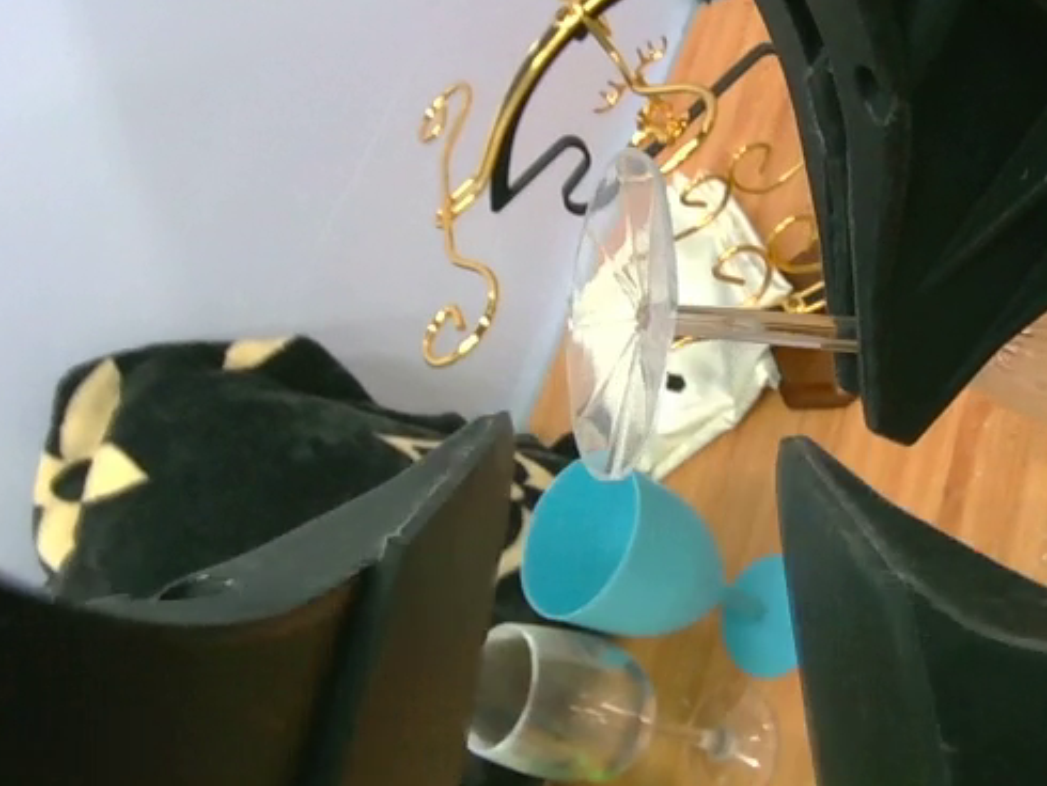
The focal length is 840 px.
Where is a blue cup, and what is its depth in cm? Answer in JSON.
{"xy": [644, 586], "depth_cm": 39.6}
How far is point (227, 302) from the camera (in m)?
0.661
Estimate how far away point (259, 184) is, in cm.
67.7
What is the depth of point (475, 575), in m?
0.122
